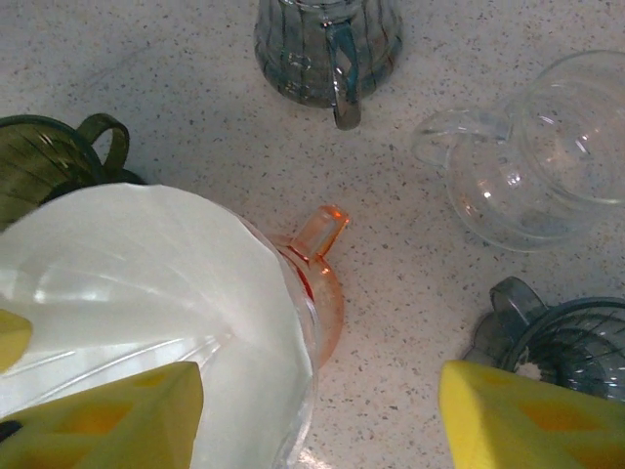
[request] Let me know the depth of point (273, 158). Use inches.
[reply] Around 11.4 in
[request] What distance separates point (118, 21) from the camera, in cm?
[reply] Around 31.5 cm
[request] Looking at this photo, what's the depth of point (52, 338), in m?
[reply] Around 0.131 m
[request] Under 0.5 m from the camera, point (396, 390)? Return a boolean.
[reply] True
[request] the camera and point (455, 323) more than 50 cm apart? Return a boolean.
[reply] False
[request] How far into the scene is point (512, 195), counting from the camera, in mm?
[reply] Around 238 mm
